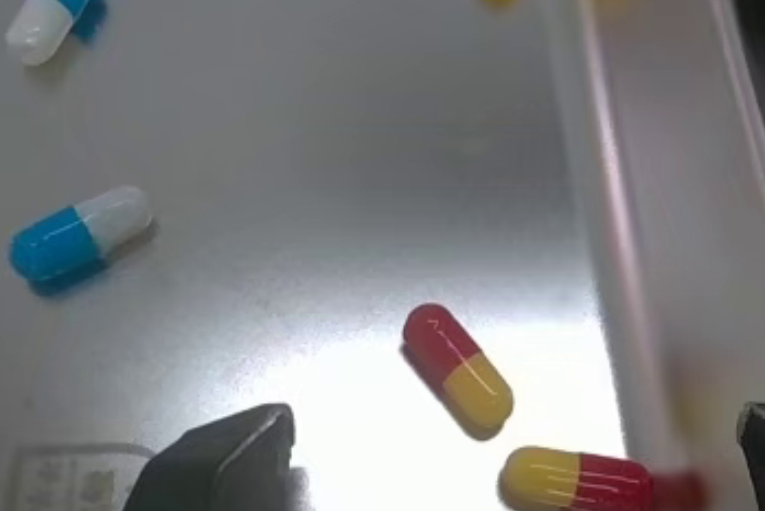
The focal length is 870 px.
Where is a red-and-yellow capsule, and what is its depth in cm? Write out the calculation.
Location: (586, 490)
Edges: (501, 477), (651, 500)
Apparent span = √((651 − 501)² + (500 − 477)²) = 152 px
Real span ≈ 2.0 cm
Depth = focal length × real span ÷ apparent span = 870 × 2.0 ÷ 152 = 11.4 cm
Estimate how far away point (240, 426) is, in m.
0.103
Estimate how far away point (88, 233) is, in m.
0.120
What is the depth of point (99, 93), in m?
0.137
